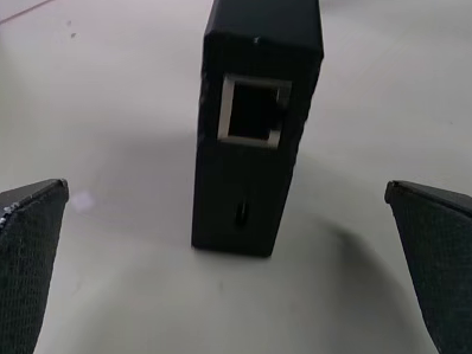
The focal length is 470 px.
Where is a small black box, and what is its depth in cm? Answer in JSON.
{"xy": [262, 40], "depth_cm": 7.8}
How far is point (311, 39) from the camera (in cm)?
7.9
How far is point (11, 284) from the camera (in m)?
0.071
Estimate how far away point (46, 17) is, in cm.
19.5
